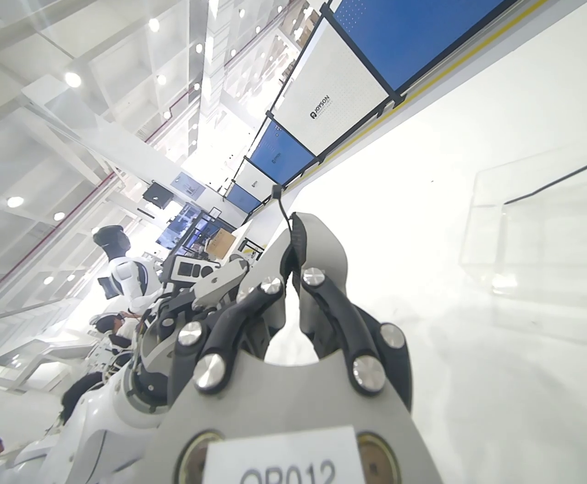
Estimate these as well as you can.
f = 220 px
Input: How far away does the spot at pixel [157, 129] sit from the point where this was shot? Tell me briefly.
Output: In camera coordinates, the spot at pixel [157, 129] has a depth of 4.855 meters.
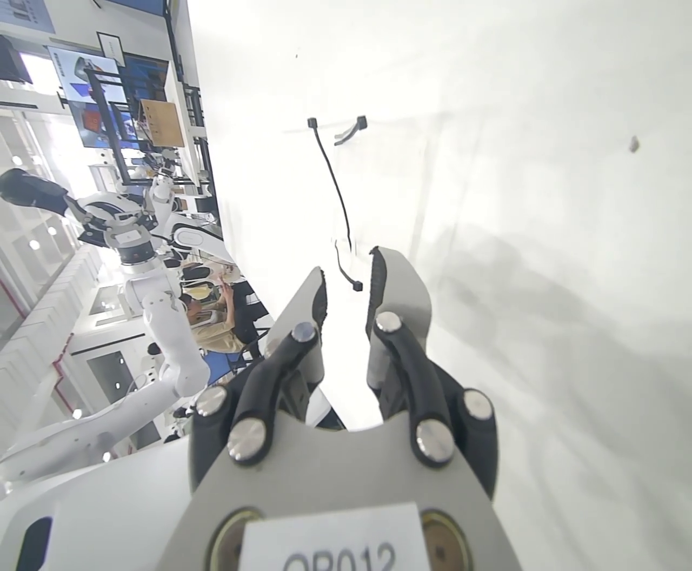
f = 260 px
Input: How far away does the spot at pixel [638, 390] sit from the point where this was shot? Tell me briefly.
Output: In camera coordinates, the spot at pixel [638, 390] has a depth of 0.082 meters.
